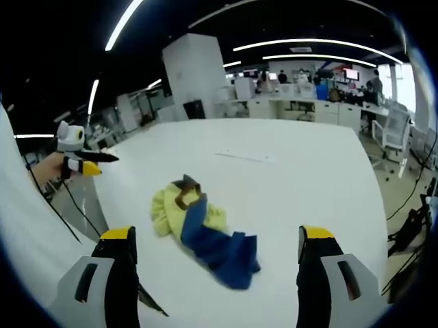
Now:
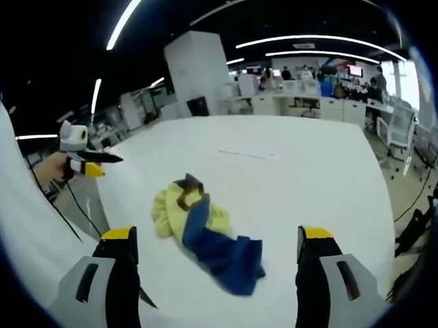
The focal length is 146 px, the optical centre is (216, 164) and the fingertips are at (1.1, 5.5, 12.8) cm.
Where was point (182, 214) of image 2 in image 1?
[180, 213]
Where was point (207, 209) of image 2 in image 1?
[205, 208]
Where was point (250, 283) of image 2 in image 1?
[246, 278]
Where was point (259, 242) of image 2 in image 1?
[254, 238]
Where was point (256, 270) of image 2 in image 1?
[251, 265]
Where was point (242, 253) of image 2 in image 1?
[238, 248]
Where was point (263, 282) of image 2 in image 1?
[258, 276]
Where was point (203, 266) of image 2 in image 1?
[201, 262]
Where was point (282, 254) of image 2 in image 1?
[277, 250]
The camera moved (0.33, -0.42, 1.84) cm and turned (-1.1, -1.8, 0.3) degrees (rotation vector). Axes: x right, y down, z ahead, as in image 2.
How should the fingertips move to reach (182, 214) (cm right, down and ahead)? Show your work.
In image 1: (180, 213)
Lens distortion: small
Corrected for the turn = (180, 213) rotated by (1.1, 1.8, -0.3) degrees = (185, 210)
Disparity in y = 210 - 214 = -4 px, too small to triangulate
Estimated depth ≈ 33.7 cm
Right of the camera ≈ -8.5 cm
Down from the camera ≈ 12.4 cm
Offset = (right, down, depth) - fingertips = (-8.5, 12.4, 33.7) - (1.1, 5.5, 12.8) = (-9.6, 6.9, 20.9) cm
Would the fingertips close on that exact spot? no
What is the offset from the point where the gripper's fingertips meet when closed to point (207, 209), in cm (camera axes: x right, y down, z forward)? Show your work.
In image 1: (205, 208)
Lens distortion: small
Corrected for the turn = (205, 208) rotated by (1.1, 1.8, -0.3) degrees = (210, 205)
Disparity in y = 205 - 209 = -4 px, too small to triangulate
Estimated depth ≈ 30.3 cm
Right of the camera ≈ -1.9 cm
Down from the camera ≈ 9.7 cm
Offset = (right, down, depth) - fingertips = (-1.9, 9.7, 30.3) - (1.1, 5.5, 12.8) = (-3.0, 4.2, 17.5) cm
Would the fingertips close on that exact spot? no
